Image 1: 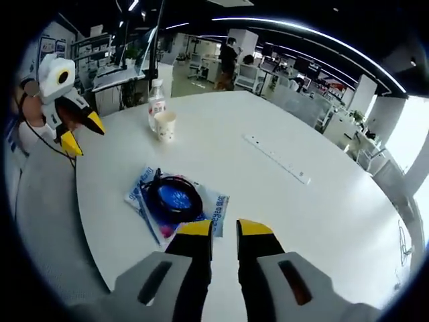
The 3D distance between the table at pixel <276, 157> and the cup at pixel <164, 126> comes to 38.1 centimetres.
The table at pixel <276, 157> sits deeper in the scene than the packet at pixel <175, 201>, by 21.2 centimetres.
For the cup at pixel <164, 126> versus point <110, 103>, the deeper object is point <110, 103>.
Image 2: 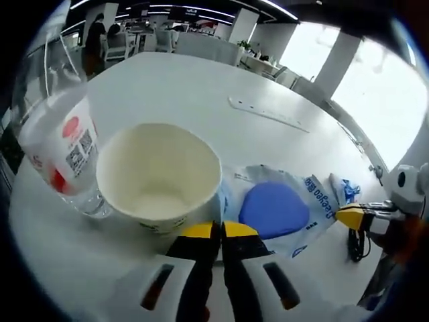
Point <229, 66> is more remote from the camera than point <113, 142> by 63.8 centimetres.
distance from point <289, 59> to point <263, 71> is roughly 126.9 centimetres
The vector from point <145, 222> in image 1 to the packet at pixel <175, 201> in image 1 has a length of 8.0 centimetres.
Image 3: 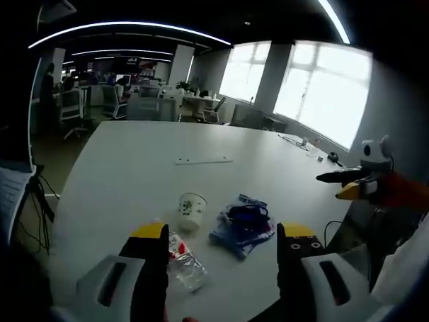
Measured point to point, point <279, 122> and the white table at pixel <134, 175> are 257.7 centimetres apart.
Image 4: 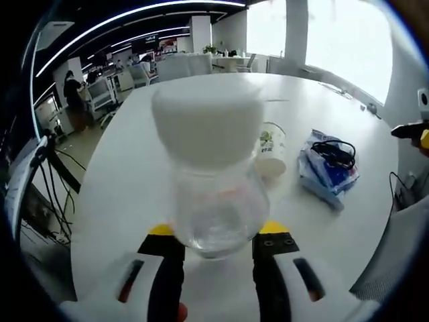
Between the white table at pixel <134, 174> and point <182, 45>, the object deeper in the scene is point <182, 45>.
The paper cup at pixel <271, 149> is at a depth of 20.3 centimetres.
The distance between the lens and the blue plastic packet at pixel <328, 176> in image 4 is 18.8 centimetres.
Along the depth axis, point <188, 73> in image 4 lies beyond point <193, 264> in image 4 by 79.8 centimetres.
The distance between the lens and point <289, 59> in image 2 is 299.7 centimetres.
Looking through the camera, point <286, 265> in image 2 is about 4.9 centimetres away.
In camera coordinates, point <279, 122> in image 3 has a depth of 246.2 centimetres.
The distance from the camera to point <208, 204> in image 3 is 44.0 centimetres.
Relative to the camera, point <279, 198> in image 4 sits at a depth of 20.1 centimetres.
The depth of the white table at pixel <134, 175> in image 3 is 46.9 centimetres.
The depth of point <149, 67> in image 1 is 60.1 centimetres.
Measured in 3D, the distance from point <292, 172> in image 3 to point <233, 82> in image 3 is 403.0 centimetres.
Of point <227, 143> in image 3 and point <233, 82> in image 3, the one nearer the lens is point <227, 143> in image 3.
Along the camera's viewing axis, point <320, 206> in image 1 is 34.2 centimetres out.
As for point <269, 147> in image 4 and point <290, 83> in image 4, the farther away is point <290, 83> in image 4.
